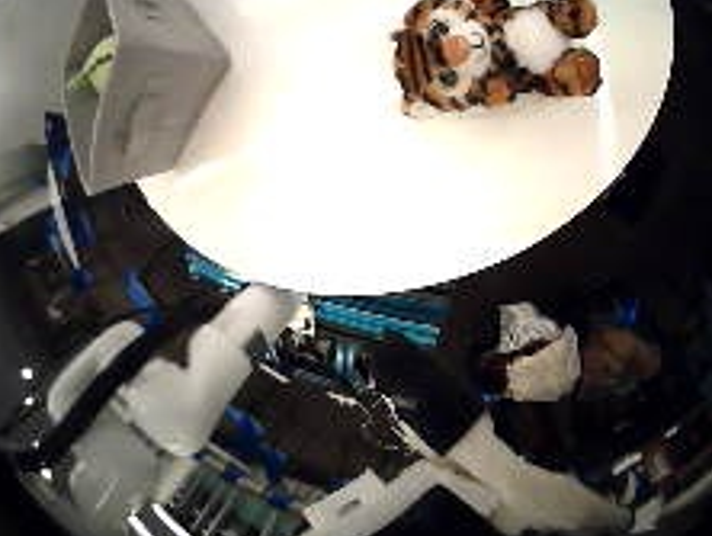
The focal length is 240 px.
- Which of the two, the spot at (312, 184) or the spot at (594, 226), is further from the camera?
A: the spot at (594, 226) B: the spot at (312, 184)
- A: the spot at (594, 226)
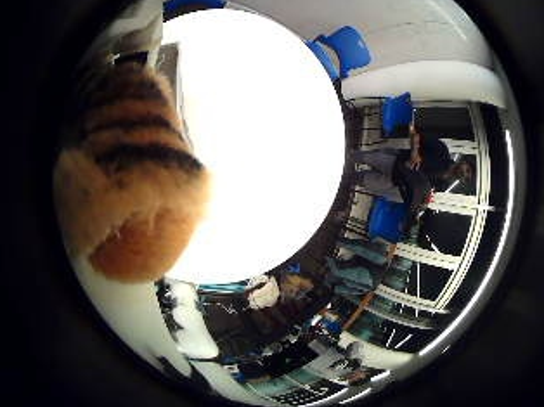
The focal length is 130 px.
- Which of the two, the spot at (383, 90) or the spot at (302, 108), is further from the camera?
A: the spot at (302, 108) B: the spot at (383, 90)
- B: the spot at (383, 90)
